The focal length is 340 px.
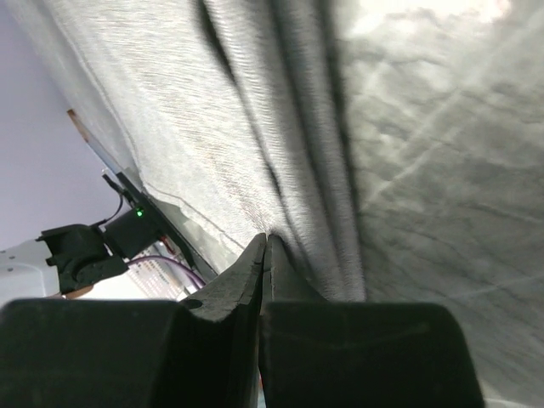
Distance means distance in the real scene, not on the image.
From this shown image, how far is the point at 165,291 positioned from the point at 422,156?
1.10 m

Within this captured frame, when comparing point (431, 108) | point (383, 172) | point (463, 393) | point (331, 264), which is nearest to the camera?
point (463, 393)

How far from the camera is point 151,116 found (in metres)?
0.19

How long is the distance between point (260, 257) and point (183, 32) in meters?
0.08

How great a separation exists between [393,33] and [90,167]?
0.78m

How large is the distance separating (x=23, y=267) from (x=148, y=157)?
25.5cm

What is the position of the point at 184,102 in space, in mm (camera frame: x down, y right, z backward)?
(-43, -41, -145)

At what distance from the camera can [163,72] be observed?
5.60 inches

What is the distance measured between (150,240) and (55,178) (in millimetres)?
340

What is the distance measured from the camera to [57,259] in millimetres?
411

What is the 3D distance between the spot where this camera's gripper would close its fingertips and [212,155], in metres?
0.05

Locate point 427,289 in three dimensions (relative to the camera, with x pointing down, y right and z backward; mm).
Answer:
(26, 44, -98)

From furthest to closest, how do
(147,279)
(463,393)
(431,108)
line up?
(147,279) > (431,108) > (463,393)

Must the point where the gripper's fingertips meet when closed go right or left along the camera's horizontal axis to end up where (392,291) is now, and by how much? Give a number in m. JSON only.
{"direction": "right", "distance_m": 0.044}

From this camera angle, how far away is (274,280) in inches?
3.61

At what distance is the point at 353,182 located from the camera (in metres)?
0.10

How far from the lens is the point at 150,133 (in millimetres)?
222

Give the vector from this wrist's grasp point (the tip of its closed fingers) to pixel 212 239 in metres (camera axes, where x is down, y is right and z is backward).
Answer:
(0.014, -0.053, -0.144)

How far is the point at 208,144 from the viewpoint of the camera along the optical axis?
15.0 centimetres

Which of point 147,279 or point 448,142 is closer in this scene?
point 448,142

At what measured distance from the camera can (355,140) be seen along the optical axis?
3.35 inches

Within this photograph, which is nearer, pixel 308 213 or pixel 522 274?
pixel 522 274

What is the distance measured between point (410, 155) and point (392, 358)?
0.05 metres

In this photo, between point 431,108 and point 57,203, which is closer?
point 431,108

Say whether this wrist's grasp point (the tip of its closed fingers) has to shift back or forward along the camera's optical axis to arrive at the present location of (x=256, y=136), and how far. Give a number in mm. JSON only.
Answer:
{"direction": "back", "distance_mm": 35}

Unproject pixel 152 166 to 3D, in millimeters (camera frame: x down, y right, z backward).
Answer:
(-30, -103, -273)

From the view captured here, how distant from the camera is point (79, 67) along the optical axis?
0.30 metres
